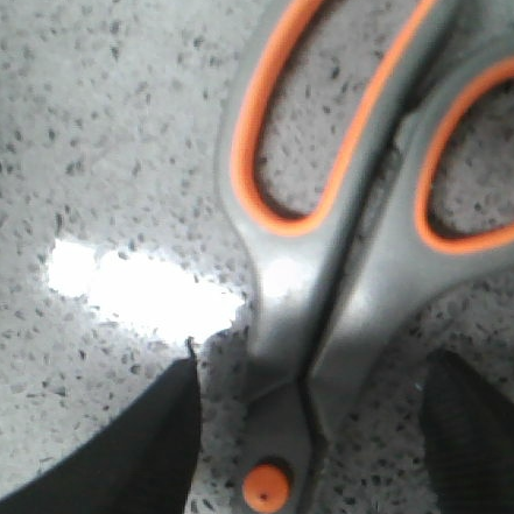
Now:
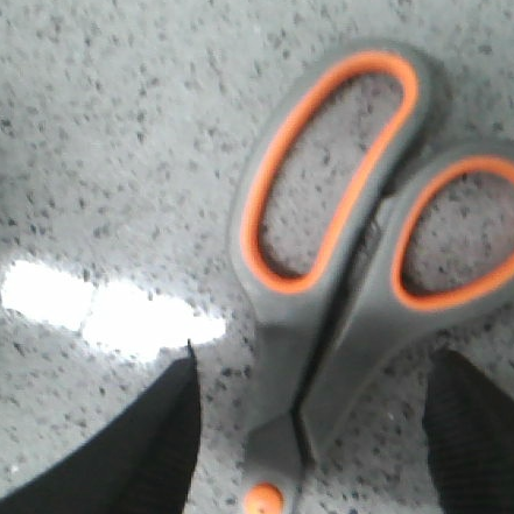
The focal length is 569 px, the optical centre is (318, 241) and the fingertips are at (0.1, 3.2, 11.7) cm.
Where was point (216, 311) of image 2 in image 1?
[208, 261]
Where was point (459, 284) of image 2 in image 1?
[500, 225]
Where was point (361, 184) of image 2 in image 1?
[374, 99]
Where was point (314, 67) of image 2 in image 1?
out of view
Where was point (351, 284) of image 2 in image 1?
[366, 226]
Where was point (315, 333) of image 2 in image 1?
[323, 286]
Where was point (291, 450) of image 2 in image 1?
[298, 425]
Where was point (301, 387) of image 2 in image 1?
[308, 350]
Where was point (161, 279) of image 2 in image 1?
[144, 223]
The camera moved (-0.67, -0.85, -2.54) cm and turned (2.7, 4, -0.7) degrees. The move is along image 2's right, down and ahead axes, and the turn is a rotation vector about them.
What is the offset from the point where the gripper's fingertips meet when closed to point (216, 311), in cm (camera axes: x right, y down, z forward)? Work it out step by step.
Match in image 1: (208, 261)
Lens distortion: small
With the camera's turn undone = (208, 261) rotated by (-2.7, -4, 0.7) degrees = (165, 287)
Shift in x = 165 - 216 = -51 px
Pixels from centre = 165 - 318 = -153 px
Depth = (focal length * move right - pixels from centre * move ahead) / shift = (569 * (-0.67) - (-153) * (-2.54)) / (-51) = (-381.23 - 388.62) / (-51) = -769.85 / (-51) = 15.1 cm
Right of the camera = (x - centre x) * depth / focal length = (216 - 318) * 15.1 / 569 = -2.7 cm
Down from the camera = (y - centre y) * depth / focal length = (311 - 241) * 15.1 / 569 = 1.9 cm
Offset = (right, down, depth) - fingertips = (-2.7, 1.9, 15.1) - (0.1, 3.2, 11.7) = (-2.8, -1.3, 3.4) cm
Would closing now pinch that exact spot? no
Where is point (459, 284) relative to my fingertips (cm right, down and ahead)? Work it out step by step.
Match in image 1: (500, 225)
Lens distortion: small
With the camera's turn undone = (500, 225) rotated by (-2.7, -4, 0.7) degrees = (457, 254)
Shift in y = 254 - 284 = -30 px
Pixels from centre = 254 - 241 = 13 px
Depth = (focal length * move down - pixels from centre * move ahead) / shift = (569 * (-0.85) - 13 * (-2.54)) / (-30) = (-483.65 - (-33.02)) / (-30) = -450.63 / (-30) = 15.0 cm
Right of the camera = (x - centre x) * depth / focal length = (459 - 318) * 15.0 / 569 = 3.7 cm
Down from the camera = (y - centre y) * depth / focal length = (284 - 241) * 15.0 / 569 = 1.1 cm
Offset = (right, down, depth) - fingertips = (3.7, 1.1, 15.0) - (0.1, 3.2, 11.7) = (3.6, -2.1, 3.3) cm
Would closing now pinch that exact spot? no
